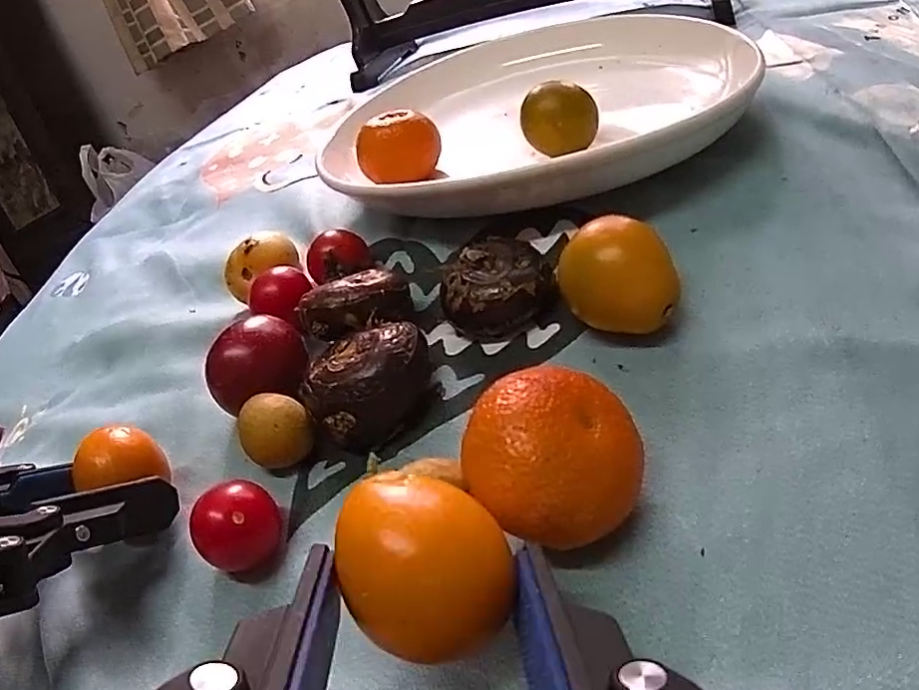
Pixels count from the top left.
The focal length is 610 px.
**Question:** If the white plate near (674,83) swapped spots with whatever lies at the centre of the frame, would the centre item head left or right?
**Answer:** Right.

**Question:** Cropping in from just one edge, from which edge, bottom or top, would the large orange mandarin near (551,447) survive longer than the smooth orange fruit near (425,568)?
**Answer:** Bottom.

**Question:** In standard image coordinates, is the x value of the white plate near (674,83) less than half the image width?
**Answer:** No.

